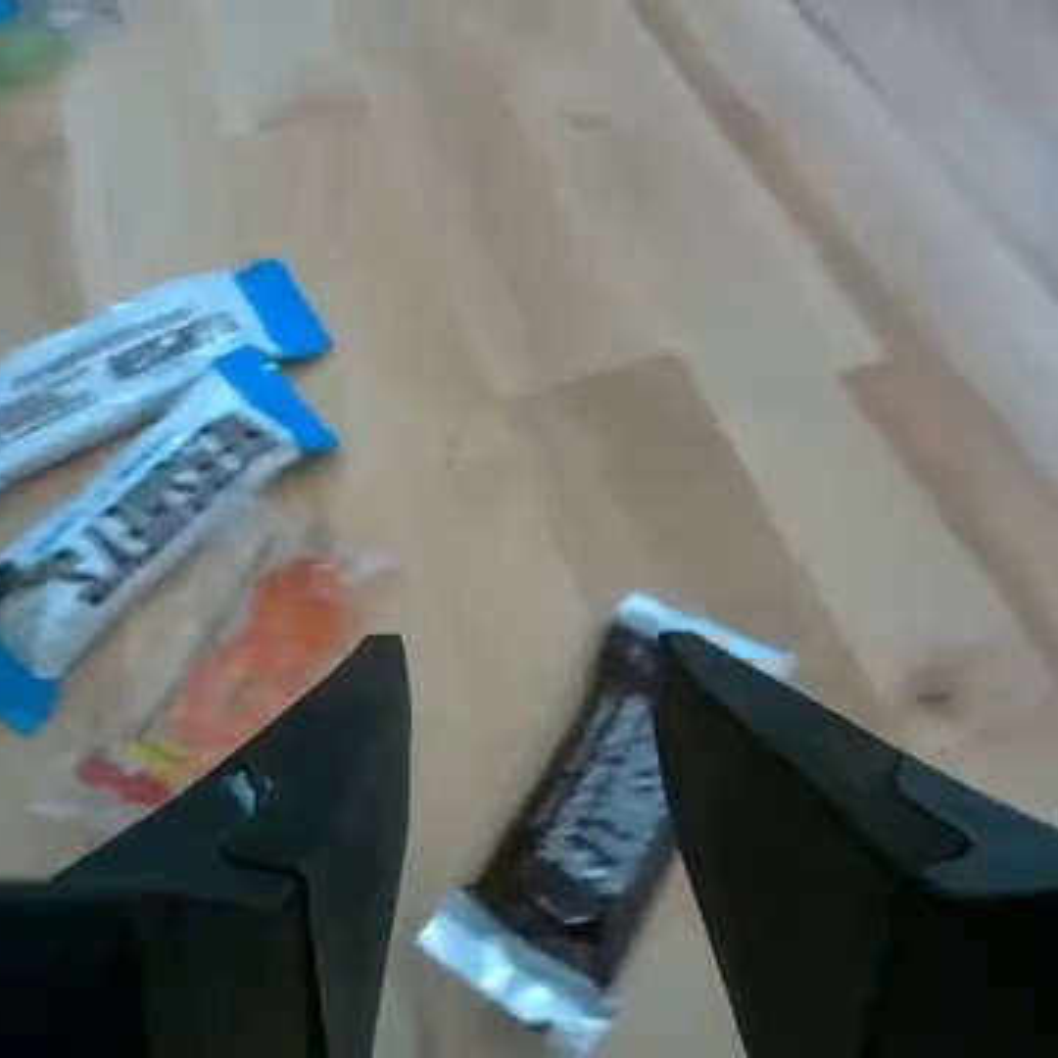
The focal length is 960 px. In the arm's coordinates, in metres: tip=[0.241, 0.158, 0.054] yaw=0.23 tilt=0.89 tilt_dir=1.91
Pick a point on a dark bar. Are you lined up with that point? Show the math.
Dark bar: pixel (592, 809)
Going straight down, the gripper lands at: (578, 814)
Offset right in the image: about 0.002 m
Offset up in the image: about 0.001 m
Image right, in the arm's axes = (cos(yaw), sin(yaw)) = (cos(0.23), sin(0.23)) = (0.974, 0.228)
Image up, in the arm's axes = (-sin(yaw), cos(yaw)) = (-0.228, 0.974)
Move = offset right * image right + offset up * image up = 0.002 * (0.974, 0.228) + 0.001 * (-0.228, 0.974) = (0.002, 0.001) m
Goal = tip + move = (0.241, 0.158) + (0.002, 0.001) = (0.243, 0.159) m
Length of the move = sqrt(0.002^2 + 0.001^2) = 0.002 m
Lined up (within 0.02 m)? 0.002 < 0.02, so yes
